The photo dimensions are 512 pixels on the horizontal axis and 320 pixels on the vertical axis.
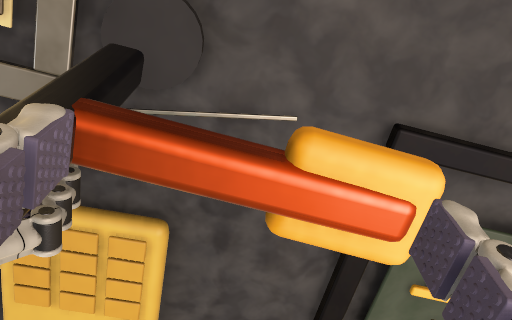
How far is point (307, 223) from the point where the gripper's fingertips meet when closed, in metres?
0.09

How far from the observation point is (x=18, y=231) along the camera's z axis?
0.23 metres

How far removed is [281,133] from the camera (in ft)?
1.51

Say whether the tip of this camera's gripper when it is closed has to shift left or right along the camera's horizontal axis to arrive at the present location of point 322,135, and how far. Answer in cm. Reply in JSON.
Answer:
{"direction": "right", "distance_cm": 3.3}

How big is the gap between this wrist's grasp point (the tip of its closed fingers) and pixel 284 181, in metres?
0.07

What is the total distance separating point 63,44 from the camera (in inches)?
16.37

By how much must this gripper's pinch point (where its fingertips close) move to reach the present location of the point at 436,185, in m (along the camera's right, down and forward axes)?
(0.087, 0.004, 0.070)

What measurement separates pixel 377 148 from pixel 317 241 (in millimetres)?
56

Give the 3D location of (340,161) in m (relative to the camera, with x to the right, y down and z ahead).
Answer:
(0.039, 0.001, 0.216)

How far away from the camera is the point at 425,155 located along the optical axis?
0.45 meters

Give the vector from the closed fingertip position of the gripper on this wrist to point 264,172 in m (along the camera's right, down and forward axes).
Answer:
(0.005, -0.002, 0.064)

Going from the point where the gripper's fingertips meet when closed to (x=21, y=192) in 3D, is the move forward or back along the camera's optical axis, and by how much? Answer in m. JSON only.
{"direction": "back", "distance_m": 0.034}

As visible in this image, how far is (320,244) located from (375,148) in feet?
0.18

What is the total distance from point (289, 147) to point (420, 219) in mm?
74

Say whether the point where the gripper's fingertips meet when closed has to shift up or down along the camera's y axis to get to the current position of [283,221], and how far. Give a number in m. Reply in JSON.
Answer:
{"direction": "down", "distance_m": 0.022}

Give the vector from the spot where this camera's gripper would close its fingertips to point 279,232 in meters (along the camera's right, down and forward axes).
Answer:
(0.013, 0.029, 0.085)

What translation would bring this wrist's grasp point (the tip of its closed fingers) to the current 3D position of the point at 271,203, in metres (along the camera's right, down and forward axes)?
(0.008, 0.012, 0.070)

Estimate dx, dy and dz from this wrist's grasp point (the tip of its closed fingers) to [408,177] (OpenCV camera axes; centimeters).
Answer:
(7.3, 0.0, 6.8)

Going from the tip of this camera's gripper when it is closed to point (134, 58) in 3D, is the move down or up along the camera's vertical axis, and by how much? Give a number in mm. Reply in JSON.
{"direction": "up", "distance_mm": 75}

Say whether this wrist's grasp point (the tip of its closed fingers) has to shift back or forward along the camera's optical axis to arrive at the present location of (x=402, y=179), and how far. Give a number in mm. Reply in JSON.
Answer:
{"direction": "forward", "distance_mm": 68}
